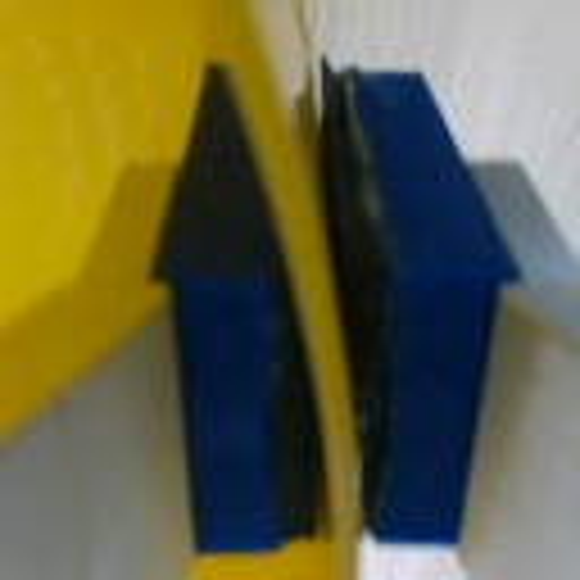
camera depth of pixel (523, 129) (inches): 12
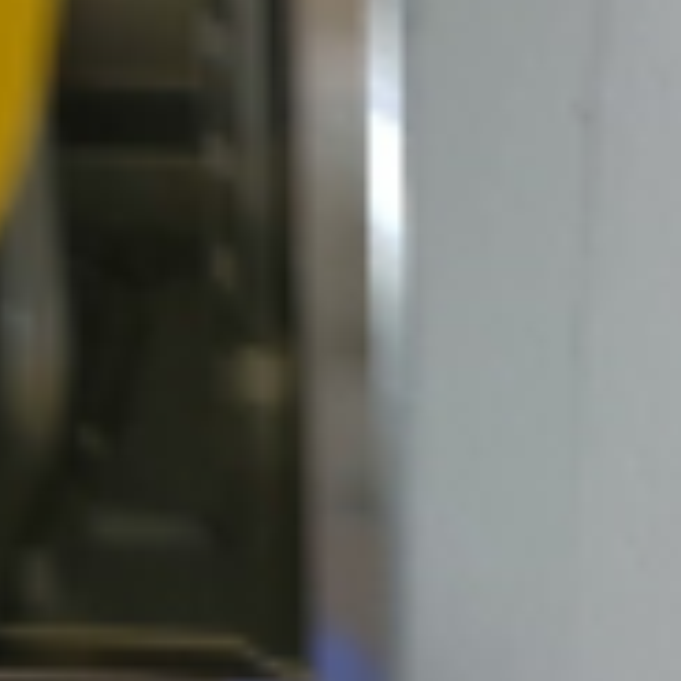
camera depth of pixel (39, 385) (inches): 15
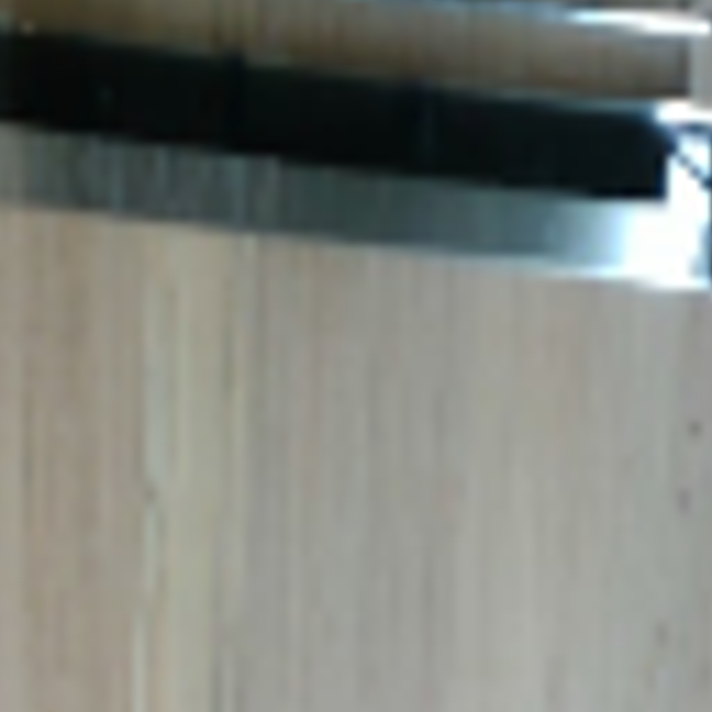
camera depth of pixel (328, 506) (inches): 17
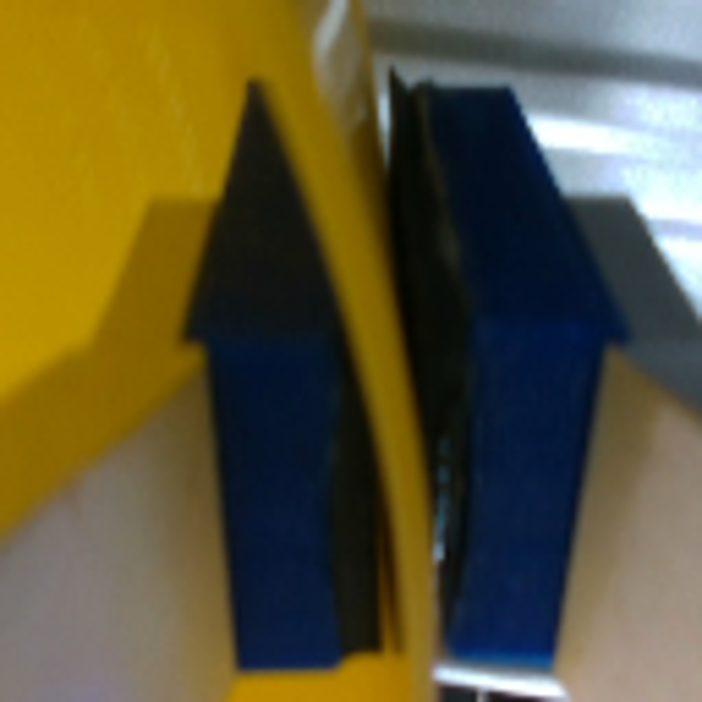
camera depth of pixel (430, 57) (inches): 9
